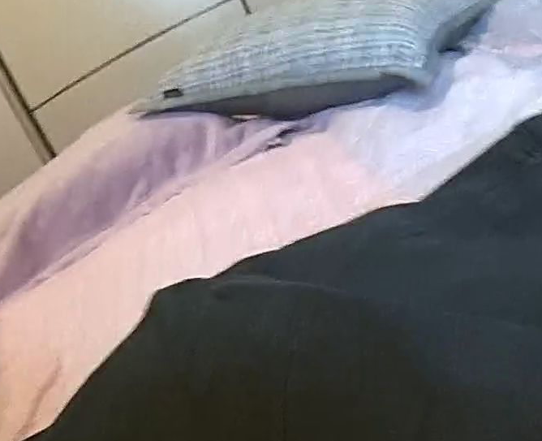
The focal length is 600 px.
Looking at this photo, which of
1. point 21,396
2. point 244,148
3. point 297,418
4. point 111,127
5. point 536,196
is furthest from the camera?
point 111,127

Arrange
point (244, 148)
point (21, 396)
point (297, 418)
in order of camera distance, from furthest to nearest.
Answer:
point (244, 148)
point (21, 396)
point (297, 418)

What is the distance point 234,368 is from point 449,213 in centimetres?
13.5

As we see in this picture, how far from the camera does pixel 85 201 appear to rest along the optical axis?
0.760m

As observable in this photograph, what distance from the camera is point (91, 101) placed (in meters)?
2.163

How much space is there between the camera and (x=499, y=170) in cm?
30.2

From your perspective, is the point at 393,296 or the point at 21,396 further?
the point at 21,396

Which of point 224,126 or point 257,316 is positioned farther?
point 224,126

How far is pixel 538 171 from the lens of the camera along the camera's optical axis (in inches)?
11.13

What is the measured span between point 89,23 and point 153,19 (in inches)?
9.21

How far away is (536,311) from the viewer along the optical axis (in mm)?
216

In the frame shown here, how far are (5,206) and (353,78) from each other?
51.7 cm

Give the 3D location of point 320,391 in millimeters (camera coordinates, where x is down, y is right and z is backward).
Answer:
(68, 19, -232)

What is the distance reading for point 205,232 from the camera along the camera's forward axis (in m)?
0.588

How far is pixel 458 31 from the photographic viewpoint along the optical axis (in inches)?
30.21

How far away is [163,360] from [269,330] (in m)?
0.062

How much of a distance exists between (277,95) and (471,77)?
0.747 ft

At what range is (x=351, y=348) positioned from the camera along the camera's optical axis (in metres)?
0.242

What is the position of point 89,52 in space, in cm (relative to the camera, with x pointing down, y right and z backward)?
(-63.9, -67.4, -210.9)

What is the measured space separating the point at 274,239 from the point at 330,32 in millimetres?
280

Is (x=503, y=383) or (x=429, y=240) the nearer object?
(x=503, y=383)

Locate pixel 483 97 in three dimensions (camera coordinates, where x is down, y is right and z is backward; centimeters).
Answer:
(-12.9, 20.3, -56.9)

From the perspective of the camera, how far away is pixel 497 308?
22.8 cm
